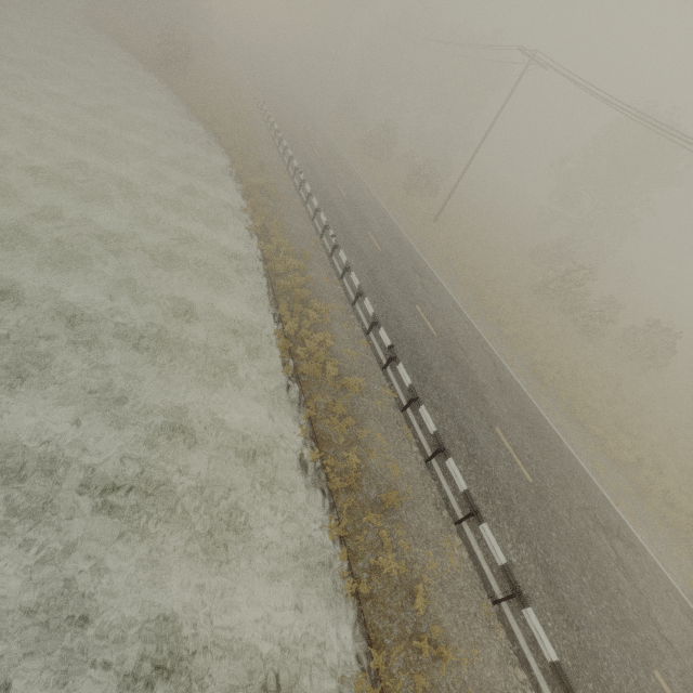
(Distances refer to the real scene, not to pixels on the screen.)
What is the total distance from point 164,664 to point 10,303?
11.2m

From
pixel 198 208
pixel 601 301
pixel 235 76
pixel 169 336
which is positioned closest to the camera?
pixel 169 336

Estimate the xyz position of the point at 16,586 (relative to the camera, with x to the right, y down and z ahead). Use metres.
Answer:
(-6.44, 4.68, 6.77)

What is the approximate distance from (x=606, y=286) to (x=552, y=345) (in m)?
20.0

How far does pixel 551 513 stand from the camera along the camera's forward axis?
11680 mm

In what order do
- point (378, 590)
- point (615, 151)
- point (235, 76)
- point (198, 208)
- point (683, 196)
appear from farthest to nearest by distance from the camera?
point (683, 196) > point (235, 76) > point (615, 151) > point (198, 208) > point (378, 590)

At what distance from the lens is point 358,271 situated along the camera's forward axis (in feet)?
61.7

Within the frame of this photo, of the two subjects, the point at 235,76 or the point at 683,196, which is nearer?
the point at 235,76

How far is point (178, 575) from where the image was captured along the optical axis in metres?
7.77

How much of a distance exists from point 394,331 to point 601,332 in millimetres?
19110

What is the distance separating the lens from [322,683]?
7312 mm

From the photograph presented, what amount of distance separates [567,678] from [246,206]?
22961 mm

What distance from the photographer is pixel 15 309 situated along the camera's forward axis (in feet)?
35.8

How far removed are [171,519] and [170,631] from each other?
223 centimetres

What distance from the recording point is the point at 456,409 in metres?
13.7

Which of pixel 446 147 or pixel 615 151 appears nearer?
pixel 615 151

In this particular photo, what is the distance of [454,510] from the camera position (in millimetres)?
10609

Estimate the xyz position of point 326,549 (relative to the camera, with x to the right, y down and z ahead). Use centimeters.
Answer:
(-53, 532, 909)

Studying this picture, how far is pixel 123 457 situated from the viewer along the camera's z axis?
356 inches

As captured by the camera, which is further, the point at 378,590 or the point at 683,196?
the point at 683,196
